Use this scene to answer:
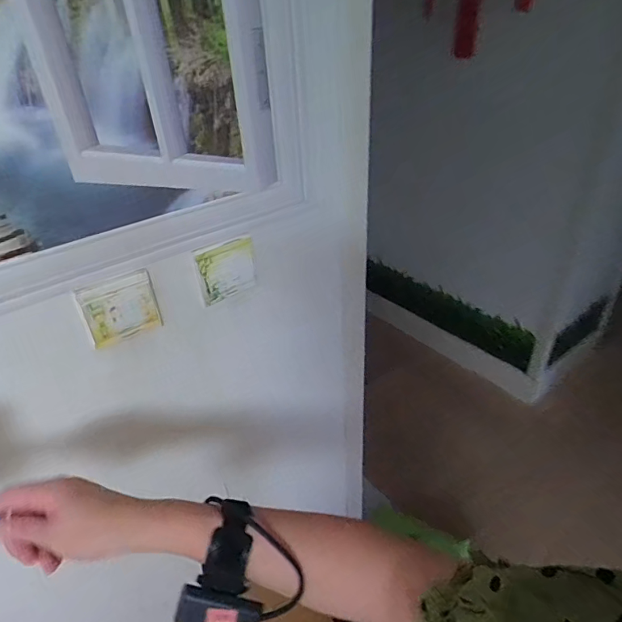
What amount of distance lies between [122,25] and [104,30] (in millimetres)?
19

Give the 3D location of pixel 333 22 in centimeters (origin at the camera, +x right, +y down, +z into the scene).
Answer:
(2.9, -36.5, 56.1)

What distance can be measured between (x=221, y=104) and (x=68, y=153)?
0.600 feet

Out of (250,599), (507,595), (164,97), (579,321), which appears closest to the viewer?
(507,595)

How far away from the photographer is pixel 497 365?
2.13 metres

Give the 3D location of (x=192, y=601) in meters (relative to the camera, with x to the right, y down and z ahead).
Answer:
(-0.098, 0.241, 0.368)

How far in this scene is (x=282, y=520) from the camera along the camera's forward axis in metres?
0.40

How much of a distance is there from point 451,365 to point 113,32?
2212 millimetres

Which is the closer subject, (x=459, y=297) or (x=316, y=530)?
(x=316, y=530)

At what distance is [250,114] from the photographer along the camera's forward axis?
559mm

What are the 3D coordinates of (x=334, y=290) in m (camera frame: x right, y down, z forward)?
(0.042, -0.036, 0.799)

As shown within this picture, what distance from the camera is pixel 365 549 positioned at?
1.277 feet

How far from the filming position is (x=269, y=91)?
0.56 meters

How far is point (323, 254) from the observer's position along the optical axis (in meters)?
0.74

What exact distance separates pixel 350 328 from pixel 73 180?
21.19 inches

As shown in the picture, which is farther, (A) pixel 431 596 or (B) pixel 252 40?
(B) pixel 252 40

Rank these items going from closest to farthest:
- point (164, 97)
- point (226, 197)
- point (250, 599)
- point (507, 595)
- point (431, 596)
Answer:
point (507, 595) < point (431, 596) < point (250, 599) < point (164, 97) < point (226, 197)

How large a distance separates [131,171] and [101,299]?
155 millimetres

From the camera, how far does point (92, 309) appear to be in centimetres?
52.8

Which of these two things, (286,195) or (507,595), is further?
(286,195)

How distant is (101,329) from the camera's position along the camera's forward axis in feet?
1.78

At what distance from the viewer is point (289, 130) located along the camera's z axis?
0.60 metres

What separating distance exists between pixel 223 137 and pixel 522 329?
5.956 ft
